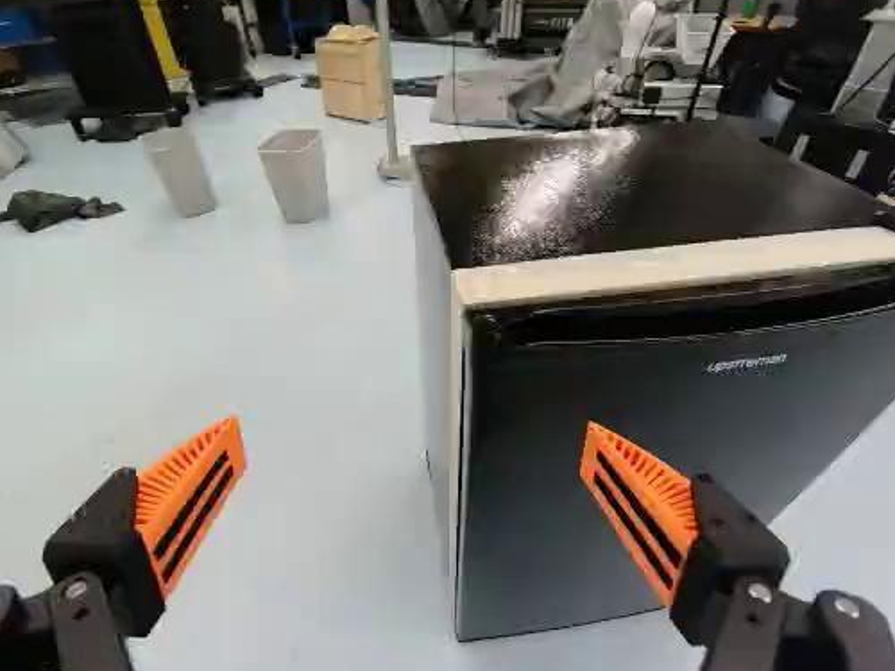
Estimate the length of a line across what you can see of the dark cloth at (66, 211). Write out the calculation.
Real size: about 64.7 cm
Edge pixels: (0, 211), (120, 211)
Apparent size = 120 - 0 = 120 px
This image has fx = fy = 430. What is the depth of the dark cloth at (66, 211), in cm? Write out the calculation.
Distance from the camera = focal length * real size / apparent size = 430 * 64.7 / 120 = 231.8 cm
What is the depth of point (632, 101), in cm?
208.0
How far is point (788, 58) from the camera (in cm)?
201.3
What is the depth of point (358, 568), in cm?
91.3
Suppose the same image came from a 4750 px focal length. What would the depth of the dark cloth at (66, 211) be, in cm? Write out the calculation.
Distance from the camera = focal length * real size / apparent size = 4750 * 64.7 / 120 = 2561.0 cm
